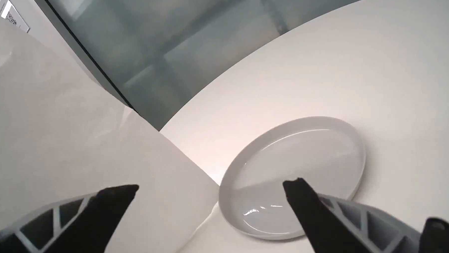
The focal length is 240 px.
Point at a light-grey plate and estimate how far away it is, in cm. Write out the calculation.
Position in the image: (321, 149)
Edge pixels: (229, 223), (355, 129)
Size in the image = √((355 - 229)² + (223 - 129)²) = 157 px
Real size ≈ 18.2 cm
Depth = focal length · real size / size in the image = 240 · 18.2 / 157 = 27.8 cm
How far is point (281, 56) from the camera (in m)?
0.68
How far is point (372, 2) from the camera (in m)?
0.59
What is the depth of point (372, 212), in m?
0.07
